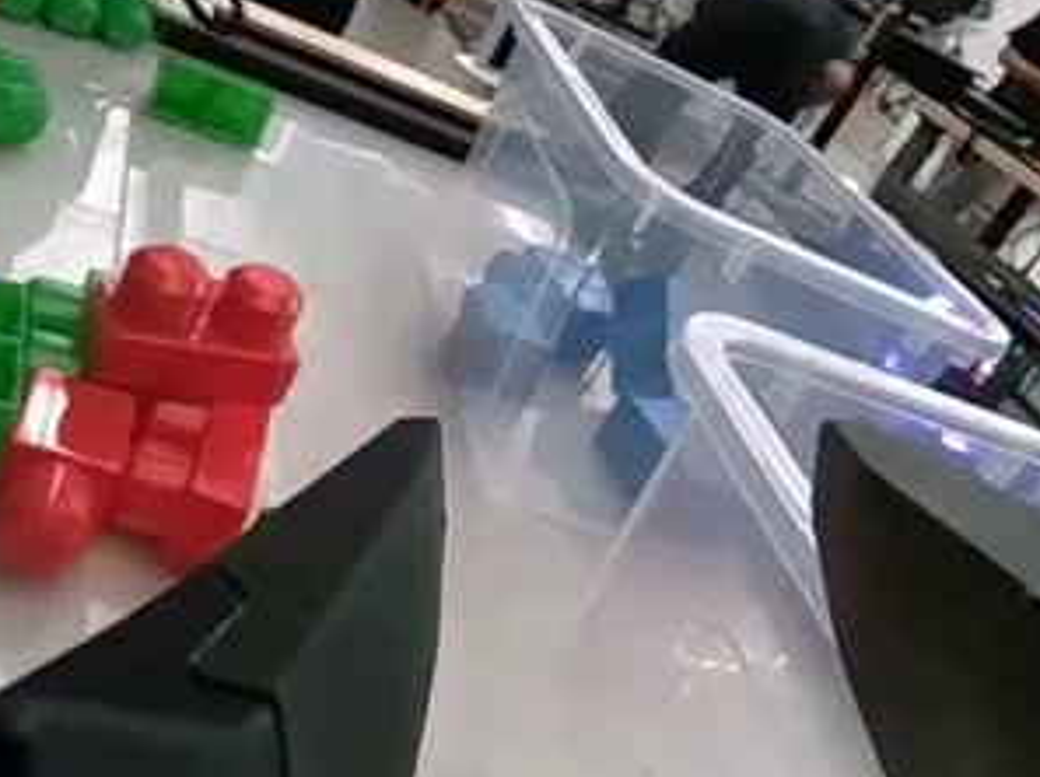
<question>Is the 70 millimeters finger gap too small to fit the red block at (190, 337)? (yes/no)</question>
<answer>No.</answer>
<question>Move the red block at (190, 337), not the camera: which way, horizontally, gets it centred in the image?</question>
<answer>Right.</answer>
